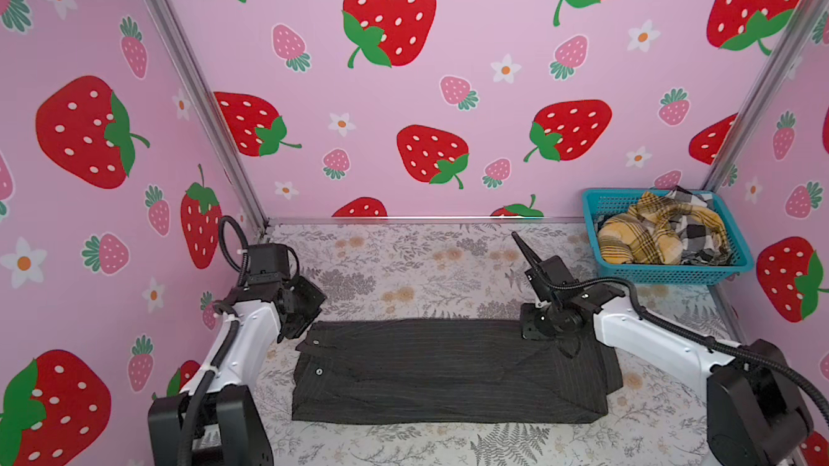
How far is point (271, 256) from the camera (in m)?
0.706
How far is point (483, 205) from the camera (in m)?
1.233
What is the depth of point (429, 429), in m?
0.881
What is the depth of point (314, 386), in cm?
92.1
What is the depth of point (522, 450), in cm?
85.5
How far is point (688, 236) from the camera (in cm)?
105.1
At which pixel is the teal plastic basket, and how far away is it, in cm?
(640, 235), 106.0 cm
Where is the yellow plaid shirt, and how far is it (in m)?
(647, 232), 1.073 m
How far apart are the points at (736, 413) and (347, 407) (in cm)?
68.6
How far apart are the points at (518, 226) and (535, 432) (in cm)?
56.4
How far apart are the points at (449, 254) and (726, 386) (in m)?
0.777
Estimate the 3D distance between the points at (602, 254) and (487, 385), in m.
0.397
